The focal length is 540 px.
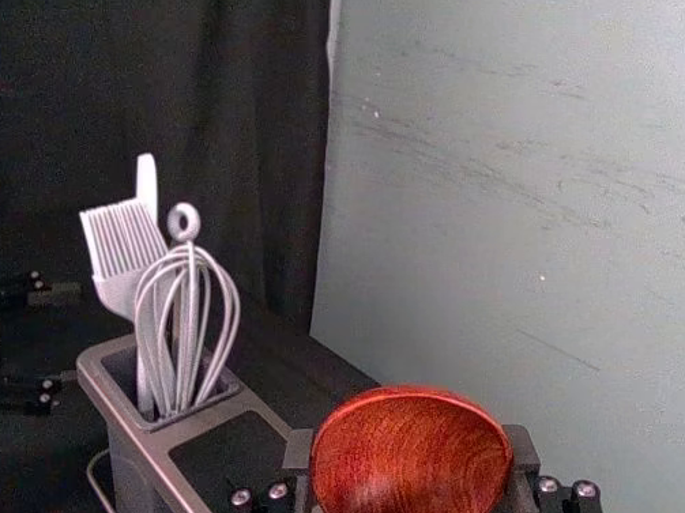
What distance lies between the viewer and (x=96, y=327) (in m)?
0.567

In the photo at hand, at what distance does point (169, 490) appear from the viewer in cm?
22.0

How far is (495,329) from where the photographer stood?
30.53 inches

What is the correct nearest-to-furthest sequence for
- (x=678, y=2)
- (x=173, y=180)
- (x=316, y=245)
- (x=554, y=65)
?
(x=678, y=2) → (x=554, y=65) → (x=173, y=180) → (x=316, y=245)

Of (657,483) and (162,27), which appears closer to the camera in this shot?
(657,483)

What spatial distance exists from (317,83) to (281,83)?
0.188 feet

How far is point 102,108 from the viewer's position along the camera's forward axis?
0.762m

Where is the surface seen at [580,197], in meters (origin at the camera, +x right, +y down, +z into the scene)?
(0.291, -0.072, 0.638)

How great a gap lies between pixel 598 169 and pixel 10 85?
734 millimetres

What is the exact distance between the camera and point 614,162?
0.601m

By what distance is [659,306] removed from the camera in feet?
1.991

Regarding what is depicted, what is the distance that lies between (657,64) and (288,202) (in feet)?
1.888

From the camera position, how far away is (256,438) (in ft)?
0.822

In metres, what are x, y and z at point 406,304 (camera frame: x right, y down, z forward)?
(0.106, 0.078, 0.883)

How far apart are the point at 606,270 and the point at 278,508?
2.001 ft

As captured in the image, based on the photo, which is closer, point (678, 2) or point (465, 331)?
point (678, 2)

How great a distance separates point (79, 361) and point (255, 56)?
2.098 feet

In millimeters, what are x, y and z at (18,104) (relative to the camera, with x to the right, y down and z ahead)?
(-417, -197, 706)

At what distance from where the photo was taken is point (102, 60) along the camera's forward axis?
0.730 meters

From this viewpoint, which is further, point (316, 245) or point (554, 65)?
point (316, 245)

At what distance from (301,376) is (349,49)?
532mm

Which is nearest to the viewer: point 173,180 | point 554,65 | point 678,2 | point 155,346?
point 155,346

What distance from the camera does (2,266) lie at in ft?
2.149
